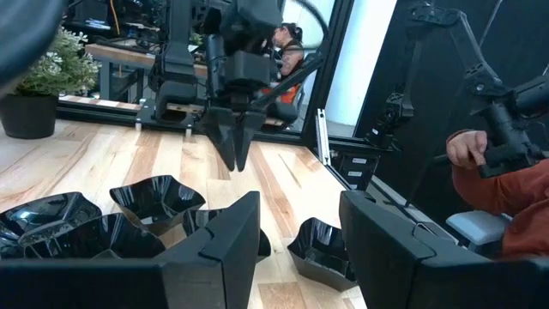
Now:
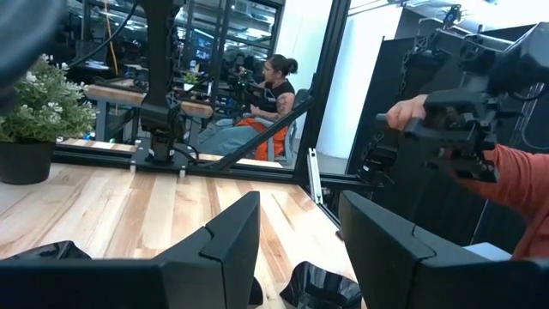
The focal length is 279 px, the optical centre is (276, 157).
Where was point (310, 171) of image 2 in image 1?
[319, 132]
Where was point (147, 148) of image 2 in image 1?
[152, 107]
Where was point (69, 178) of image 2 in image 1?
[74, 134]
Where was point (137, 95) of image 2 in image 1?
[141, 56]
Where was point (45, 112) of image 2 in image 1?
[44, 63]
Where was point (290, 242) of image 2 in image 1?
[297, 200]
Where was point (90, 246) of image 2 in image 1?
[98, 198]
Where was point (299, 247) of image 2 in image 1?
[307, 204]
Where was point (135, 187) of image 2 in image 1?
[141, 144]
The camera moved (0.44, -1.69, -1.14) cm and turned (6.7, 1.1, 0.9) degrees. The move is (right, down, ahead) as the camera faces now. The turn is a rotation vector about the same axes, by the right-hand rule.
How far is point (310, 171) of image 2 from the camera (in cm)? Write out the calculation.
Match in image 1: (319, 132)
Lens distortion: small
With the camera's turn undone = (319, 132) rotated by (-6.7, -1.1, -0.9) degrees = (313, 164)
Shift in y = 164 - 171 = -7 px, too small to triangulate
Depth by eye: about 71.7 cm
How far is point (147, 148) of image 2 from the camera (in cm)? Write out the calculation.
Match in image 1: (152, 107)
Lens distortion: small
With the camera's turn undone = (152, 107) rotated by (-6.7, -1.1, -0.9) degrees = (147, 142)
Shift in y = 142 - 148 = -6 px, too small to triangulate
Depth by eye: about 66.7 cm
